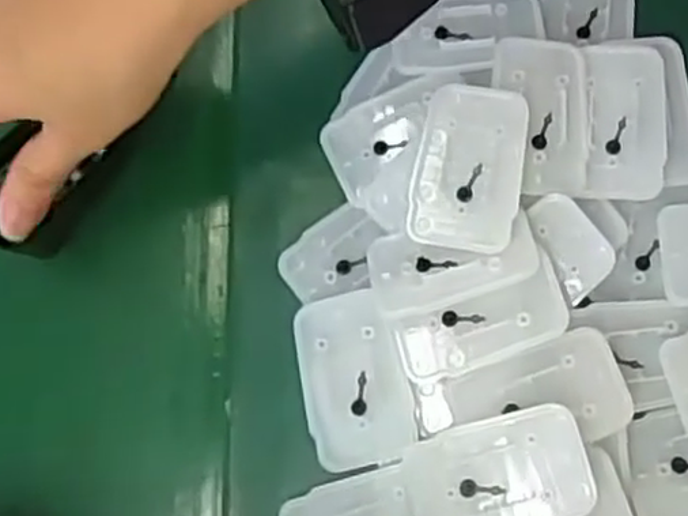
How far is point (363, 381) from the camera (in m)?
0.359
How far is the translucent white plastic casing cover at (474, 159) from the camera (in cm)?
36.9
